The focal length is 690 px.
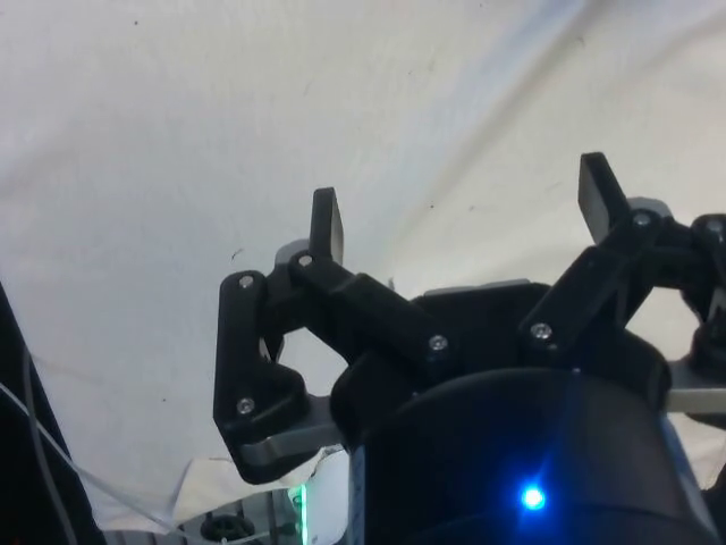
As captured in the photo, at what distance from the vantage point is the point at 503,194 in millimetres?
627

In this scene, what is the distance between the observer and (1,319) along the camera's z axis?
2.206 ft

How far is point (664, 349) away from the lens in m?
0.76

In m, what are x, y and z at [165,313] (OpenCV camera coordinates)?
(-0.199, 0.029, 0.687)

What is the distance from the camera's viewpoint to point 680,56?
1.840 ft

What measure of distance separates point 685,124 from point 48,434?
72.1 cm

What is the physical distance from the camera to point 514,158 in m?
0.60

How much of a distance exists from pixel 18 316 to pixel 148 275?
0.453 ft

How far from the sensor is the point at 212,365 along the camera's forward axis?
734 mm

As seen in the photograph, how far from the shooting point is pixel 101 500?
0.86 meters

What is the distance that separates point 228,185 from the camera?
23.79 inches

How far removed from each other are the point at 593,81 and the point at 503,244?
0.17 metres

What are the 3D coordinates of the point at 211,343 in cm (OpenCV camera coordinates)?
(-15.9, 6.1, 71.5)

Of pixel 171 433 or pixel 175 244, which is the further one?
pixel 171 433

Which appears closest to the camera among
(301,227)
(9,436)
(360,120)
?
(360,120)

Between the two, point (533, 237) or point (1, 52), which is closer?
point (1, 52)

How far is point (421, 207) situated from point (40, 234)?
34.3 centimetres

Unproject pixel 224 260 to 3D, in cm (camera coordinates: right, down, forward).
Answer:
(-13.4, -2.3, 65.3)

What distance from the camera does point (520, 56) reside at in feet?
1.80

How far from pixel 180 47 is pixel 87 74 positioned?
0.251 feet

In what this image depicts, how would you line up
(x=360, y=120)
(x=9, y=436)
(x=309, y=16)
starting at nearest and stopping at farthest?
(x=309, y=16), (x=360, y=120), (x=9, y=436)

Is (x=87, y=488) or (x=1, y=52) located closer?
(x=1, y=52)

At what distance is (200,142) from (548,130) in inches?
11.59
